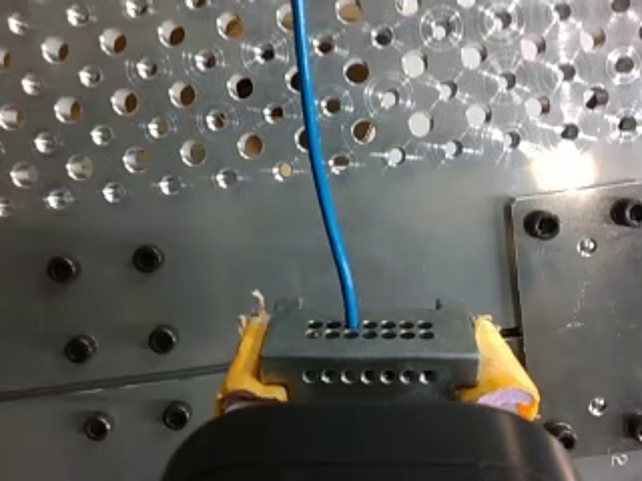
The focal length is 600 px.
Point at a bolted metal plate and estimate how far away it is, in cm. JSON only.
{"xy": [582, 301], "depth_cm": 21.7}
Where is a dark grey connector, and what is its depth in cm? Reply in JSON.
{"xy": [370, 333], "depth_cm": 11.7}
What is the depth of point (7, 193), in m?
0.214
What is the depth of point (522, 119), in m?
0.210
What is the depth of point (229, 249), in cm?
21.7
